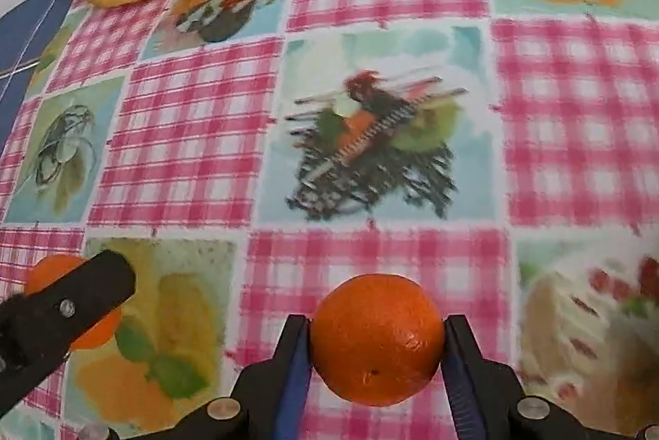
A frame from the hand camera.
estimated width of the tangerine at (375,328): 3.5 cm
